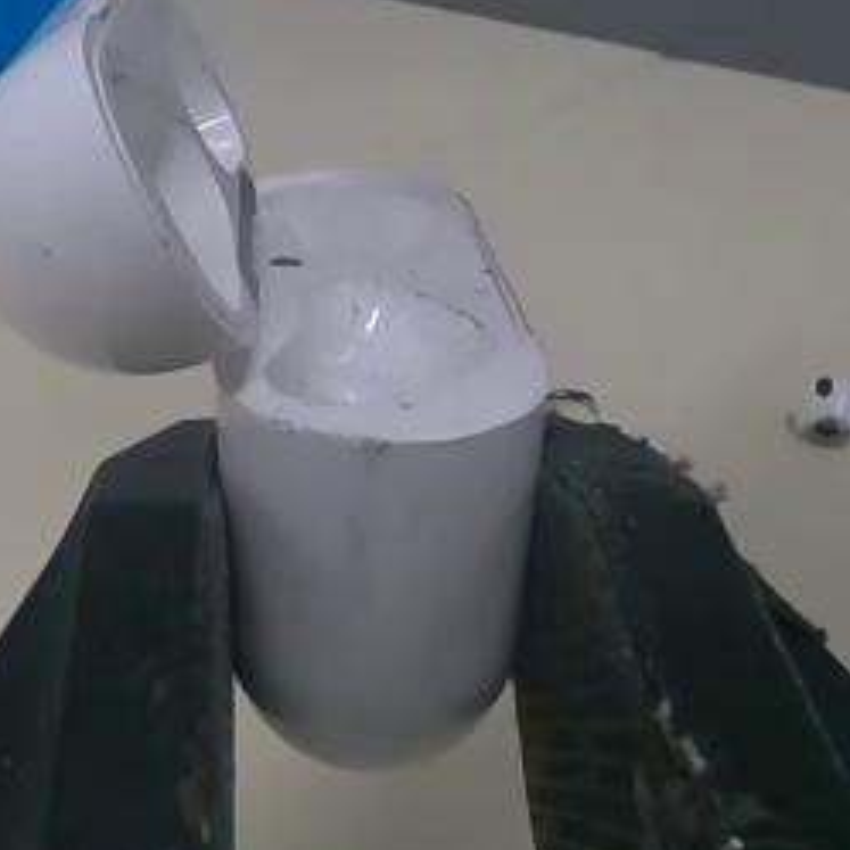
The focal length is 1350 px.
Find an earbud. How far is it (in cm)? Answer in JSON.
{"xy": [827, 421], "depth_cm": 31.9}
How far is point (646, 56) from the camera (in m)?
0.68
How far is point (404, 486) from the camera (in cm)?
7.6
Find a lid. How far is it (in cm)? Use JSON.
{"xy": [100, 179], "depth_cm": 7.2}
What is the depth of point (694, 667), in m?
0.07
